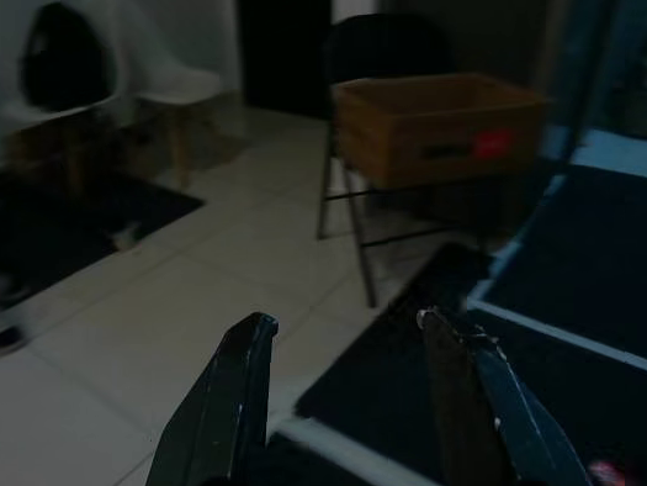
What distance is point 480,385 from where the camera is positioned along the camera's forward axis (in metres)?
0.078

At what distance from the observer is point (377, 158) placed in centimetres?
117.7

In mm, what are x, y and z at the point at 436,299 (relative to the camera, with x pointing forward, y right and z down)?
(1463, 329, 163)

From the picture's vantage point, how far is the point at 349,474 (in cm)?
100.2

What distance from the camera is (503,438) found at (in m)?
0.069

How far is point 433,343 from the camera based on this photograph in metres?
0.098

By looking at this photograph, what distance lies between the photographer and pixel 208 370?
0.285 feet

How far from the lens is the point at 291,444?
1059 millimetres

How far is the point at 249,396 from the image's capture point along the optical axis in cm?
7.7

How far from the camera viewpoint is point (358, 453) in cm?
102.9
